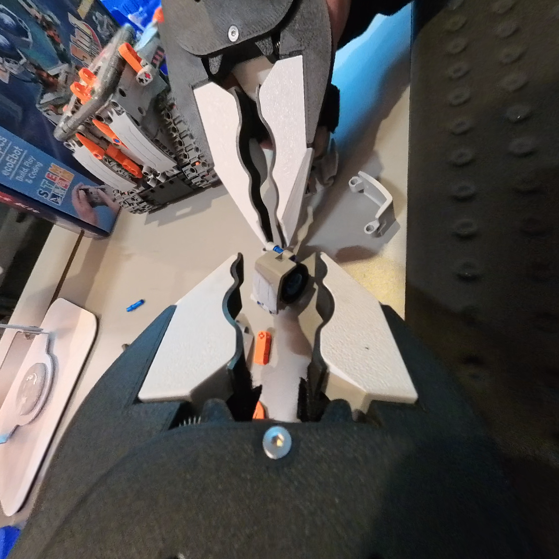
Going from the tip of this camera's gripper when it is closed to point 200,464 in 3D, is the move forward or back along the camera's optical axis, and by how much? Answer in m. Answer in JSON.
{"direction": "back", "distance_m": 0.106}

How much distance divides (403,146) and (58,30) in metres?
0.451

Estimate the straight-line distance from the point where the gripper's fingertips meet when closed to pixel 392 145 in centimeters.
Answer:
12.2

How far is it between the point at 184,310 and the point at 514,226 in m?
0.152

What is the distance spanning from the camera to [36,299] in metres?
0.422

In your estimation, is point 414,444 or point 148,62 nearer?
point 414,444

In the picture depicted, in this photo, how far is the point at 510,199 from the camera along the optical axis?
0.370ft

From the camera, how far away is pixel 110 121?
20.0 centimetres

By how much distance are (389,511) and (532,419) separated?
3.60 inches

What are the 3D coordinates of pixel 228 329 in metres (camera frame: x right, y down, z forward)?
(-0.017, 0.017, 0.081)

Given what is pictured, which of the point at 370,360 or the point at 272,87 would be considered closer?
the point at 370,360

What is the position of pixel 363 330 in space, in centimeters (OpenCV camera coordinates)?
(2.9, 1.8, 8.1)

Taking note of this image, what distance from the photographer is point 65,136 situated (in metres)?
0.211

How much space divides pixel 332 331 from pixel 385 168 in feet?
0.484

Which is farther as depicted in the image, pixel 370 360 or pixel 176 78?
pixel 176 78

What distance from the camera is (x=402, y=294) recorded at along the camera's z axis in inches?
5.57

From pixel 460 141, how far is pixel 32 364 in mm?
539

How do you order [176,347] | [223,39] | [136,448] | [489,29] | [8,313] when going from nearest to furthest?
1. [136,448]
2. [176,347]
3. [223,39]
4. [489,29]
5. [8,313]

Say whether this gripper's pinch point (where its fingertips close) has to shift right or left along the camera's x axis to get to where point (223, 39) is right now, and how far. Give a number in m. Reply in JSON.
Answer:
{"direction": "left", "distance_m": 0.028}

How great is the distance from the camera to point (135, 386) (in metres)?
0.064

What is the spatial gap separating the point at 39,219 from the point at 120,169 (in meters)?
1.326

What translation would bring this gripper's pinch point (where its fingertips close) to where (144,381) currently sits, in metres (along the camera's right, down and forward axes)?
(-0.038, 0.044, -0.087)

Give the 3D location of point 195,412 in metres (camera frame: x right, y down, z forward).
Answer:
(-0.023, 0.037, 0.065)

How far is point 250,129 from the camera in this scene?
15.1 cm

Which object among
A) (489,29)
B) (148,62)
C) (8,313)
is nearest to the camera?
(489,29)

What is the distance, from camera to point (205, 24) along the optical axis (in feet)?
0.385

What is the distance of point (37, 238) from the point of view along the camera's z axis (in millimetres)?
1140
